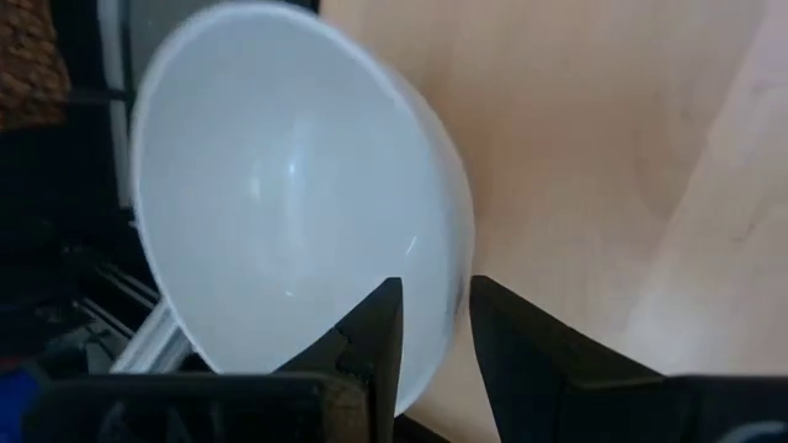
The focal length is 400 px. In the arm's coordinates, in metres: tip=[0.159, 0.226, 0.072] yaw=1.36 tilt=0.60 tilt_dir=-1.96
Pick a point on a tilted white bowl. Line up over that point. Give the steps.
Tilted white bowl: pixel (297, 198)
Spot straight below the gripper: (516, 231)
Offset right in the picture: about -0.099 m
Offset up in the picture: about 0.008 m
Picture right, in the arm's axes = (cos(yaw), sin(yaw)) = (cos(1.36), sin(1.36)) = (0.209, 0.978)
Picture up, in the arm's axes = (-sin(yaw), cos(yaw)) = (-0.978, 0.209)
Move = offset right * picture right + offset up * picture up = -0.099 * (0.209, 0.978) + 0.008 * (-0.978, 0.209) = (-0.029, -0.095) m
Target = tip + move = (0.159, 0.226) + (-0.029, -0.095) = (0.130, 0.131) m
Length of the move = sqrt((-0.029)^2 + (-0.095)^2) = 0.099 m
Lined up before the move (within 0.02 m)? 0.099 >= 0.02, so no
